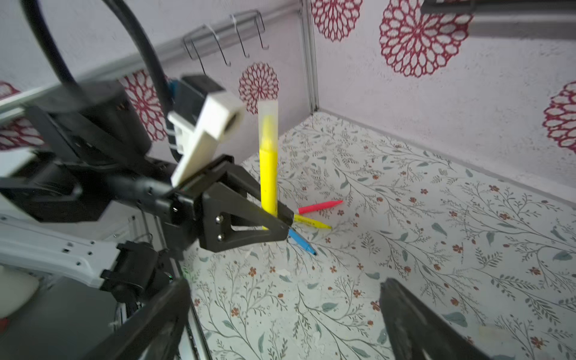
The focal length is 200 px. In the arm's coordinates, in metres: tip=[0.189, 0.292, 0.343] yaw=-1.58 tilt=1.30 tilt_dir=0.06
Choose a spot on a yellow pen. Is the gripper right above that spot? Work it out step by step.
Yellow pen: at (268, 174)
Where the gripper would land: below the image
Offset right in the image ≈ -0.015 m
Offset up in the image ≈ 0.087 m
Image right, in the arm's axes = (cos(yaw), sin(yaw)) = (cos(-1.58), sin(-1.58)) = (-0.009, -1.000)
Image up, in the arm's axes = (-sin(yaw), cos(yaw)) = (1.000, -0.009)
Move = offset right · image right + offset up · image up = -0.015 · (-0.009, -1.000) + 0.087 · (1.000, -0.009) = (0.087, 0.014) m
Target = tip + move = (0.189, 0.292) + (0.087, 0.014) = (0.276, 0.306) m
Distance to move = √(0.087² + 0.014²) = 0.088 m
Lined up (within 0.02 m)? 0.088 ≥ 0.02, so no
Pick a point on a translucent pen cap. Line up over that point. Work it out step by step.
Translucent pen cap: at (268, 115)
Where the gripper would land: below the image
Offset right in the image ≈ -0.004 m
Offset up in the image ≈ 0.102 m
Image right, in the arm's axes = (cos(yaw), sin(yaw)) = (cos(-1.58), sin(-1.58)) = (-0.009, -1.000)
Image up, in the arm's axes = (-sin(yaw), cos(yaw)) = (1.000, -0.009)
Move = offset right · image right + offset up · image up = -0.004 · (-0.009, -1.000) + 0.102 · (1.000, -0.009) = (0.102, 0.003) m
Target = tip + move = (0.189, 0.292) + (0.102, 0.003) = (0.291, 0.295) m
Distance to move = √(0.102² + 0.003²) = 0.102 m
Lined up before the move (within 0.02 m)? 0.102 ≥ 0.02, so no
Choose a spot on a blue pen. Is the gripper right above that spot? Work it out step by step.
Blue pen: at (301, 242)
Where the gripper would land: below the image
Offset right in the image ≈ -0.035 m
Offset up in the image ≈ 0.206 m
Image right, in the arm's axes = (cos(yaw), sin(yaw)) = (cos(-1.58), sin(-1.58)) = (-0.009, -1.000)
Image up, in the arm's axes = (-sin(yaw), cos(yaw)) = (1.000, -0.009)
Move = offset right · image right + offset up · image up = -0.035 · (-0.009, -1.000) + 0.206 · (1.000, -0.009) = (0.206, 0.033) m
Target = tip + move = (0.189, 0.292) + (0.206, 0.033) = (0.395, 0.325) m
Distance to move = √(0.206² + 0.033²) = 0.209 m
Lined up (within 0.02 m)? 0.209 ≥ 0.02, so no
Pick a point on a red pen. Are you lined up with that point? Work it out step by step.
Red pen: at (321, 206)
Where the gripper would land: below the image
Offset right in the image ≈ 0.021 m
Offset up in the image ≈ 0.295 m
Image right, in the arm's axes = (cos(yaw), sin(yaw)) = (cos(-1.58), sin(-1.58)) = (-0.009, -1.000)
Image up, in the arm's axes = (-sin(yaw), cos(yaw)) = (1.000, -0.009)
Move = offset right · image right + offset up · image up = 0.021 · (-0.009, -1.000) + 0.295 · (1.000, -0.009) = (0.295, -0.024) m
Target = tip + move = (0.189, 0.292) + (0.295, -0.024) = (0.484, 0.268) m
Distance to move = √(0.295² + (-0.024)²) = 0.296 m
Lined up (within 0.02 m)? 0.296 ≥ 0.02, so no
